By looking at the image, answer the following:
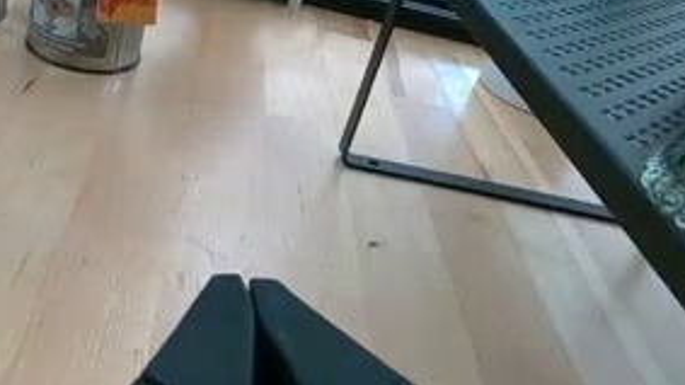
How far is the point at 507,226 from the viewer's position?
0.47 metres

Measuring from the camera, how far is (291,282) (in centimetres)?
35.9

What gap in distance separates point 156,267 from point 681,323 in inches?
10.84

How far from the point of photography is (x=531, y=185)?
0.53 m

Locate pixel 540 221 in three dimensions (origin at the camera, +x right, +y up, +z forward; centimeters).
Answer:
(11.2, -1.7, 49.1)

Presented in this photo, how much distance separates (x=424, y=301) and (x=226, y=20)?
32.2 centimetres

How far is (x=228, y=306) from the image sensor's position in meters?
0.09

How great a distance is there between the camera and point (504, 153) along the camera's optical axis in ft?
1.84

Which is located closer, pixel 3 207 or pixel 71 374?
pixel 71 374

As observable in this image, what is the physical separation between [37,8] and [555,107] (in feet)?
1.09

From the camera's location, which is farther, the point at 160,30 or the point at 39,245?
the point at 160,30

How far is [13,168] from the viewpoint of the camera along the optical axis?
35.7 centimetres

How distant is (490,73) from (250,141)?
292 millimetres

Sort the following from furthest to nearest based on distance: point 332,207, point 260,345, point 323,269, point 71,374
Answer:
point 332,207
point 323,269
point 71,374
point 260,345

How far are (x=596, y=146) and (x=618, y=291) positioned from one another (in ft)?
0.79

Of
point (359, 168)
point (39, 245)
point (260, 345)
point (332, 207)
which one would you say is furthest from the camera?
point (359, 168)

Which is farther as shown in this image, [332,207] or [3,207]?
[332,207]

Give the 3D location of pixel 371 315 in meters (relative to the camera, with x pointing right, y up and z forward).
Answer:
(0.011, -0.055, 0.358)

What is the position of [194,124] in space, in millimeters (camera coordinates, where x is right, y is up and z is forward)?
(-87, 40, 454)

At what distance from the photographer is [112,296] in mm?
308

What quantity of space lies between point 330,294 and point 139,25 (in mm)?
227

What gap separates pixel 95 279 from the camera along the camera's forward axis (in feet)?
1.03

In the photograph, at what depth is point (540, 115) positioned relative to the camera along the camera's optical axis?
0.860 ft
